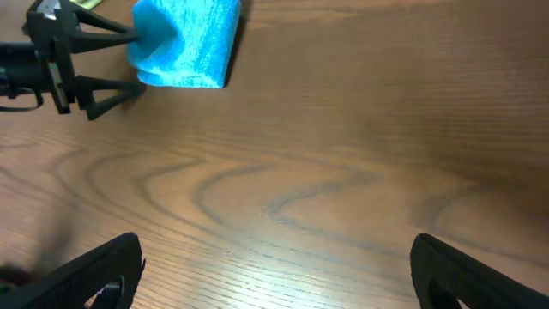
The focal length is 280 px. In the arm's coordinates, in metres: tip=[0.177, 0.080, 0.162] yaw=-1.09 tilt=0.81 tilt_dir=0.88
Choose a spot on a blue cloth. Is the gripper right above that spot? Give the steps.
Blue cloth: pixel (180, 52)
Going straight down, the gripper lands at: (347, 246)
Offset right in the picture ~ -0.186 m
Offset up in the picture ~ 0.234 m
Picture right, in the arm's axes = (cos(yaw), sin(yaw)) = (cos(-1.09), sin(-1.09)) = (0.462, -0.887)
Picture up, in the arm's axes = (-sin(yaw), cos(yaw)) = (0.887, 0.462)
Move = offset right * picture right + offset up * picture up = -0.186 * (0.462, -0.887) + 0.234 * (0.887, 0.462) = (0.122, 0.273) m
Goal = tip + move = (0.177, 0.080) + (0.122, 0.273) = (0.299, 0.353) m
Length of the move = sqrt(0.122**2 + 0.273**2) = 0.299 m
Lined up (within 0.02 m)? 0.299 >= 0.02, so no
